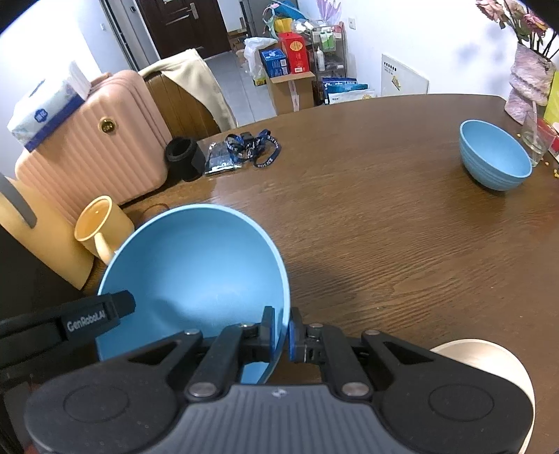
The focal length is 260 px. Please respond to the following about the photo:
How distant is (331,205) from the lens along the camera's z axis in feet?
1.223

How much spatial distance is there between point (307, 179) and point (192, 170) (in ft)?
0.689

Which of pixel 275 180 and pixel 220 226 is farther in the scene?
pixel 275 180

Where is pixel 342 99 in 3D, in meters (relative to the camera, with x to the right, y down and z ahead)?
(0.387, -0.956, 1.392)

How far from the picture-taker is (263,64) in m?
1.494

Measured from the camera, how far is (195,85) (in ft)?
1.708

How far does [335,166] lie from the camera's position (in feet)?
1.353

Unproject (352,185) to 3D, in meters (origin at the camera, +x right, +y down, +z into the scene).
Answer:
(0.112, -0.104, 0.385)

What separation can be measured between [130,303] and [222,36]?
4.714 metres

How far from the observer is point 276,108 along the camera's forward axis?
1.752 metres

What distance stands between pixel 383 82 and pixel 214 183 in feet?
4.562

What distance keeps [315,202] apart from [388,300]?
17.8 cm

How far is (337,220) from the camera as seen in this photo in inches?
14.04

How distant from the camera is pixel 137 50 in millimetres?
2444

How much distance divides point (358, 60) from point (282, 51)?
1.861ft

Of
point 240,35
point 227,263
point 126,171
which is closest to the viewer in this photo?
point 227,263

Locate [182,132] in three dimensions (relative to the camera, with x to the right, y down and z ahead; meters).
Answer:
(-0.266, -0.324, 0.618)

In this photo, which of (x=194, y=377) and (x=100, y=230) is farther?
(x=100, y=230)

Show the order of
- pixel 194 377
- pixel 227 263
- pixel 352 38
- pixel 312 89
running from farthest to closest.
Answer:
pixel 312 89 > pixel 352 38 > pixel 227 263 > pixel 194 377

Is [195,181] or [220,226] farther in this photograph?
[195,181]

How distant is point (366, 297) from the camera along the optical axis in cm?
29.5

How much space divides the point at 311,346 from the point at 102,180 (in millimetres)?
485

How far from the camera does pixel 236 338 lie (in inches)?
3.39
